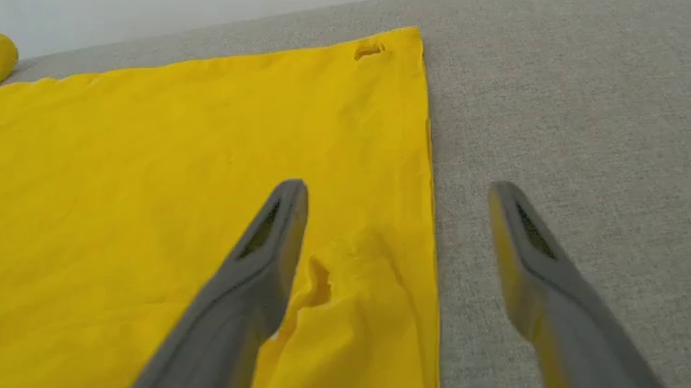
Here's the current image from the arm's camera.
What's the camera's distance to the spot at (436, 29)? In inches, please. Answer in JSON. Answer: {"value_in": 12.2}
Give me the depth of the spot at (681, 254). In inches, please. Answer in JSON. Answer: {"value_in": 6.7}
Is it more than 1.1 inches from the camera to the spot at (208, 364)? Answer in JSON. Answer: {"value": true}
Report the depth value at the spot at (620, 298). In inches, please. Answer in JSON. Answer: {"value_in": 6.4}
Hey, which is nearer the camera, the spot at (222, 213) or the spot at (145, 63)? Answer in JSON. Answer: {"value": "spot at (222, 213)"}
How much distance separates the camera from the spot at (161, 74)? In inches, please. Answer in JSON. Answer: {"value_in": 12.3}
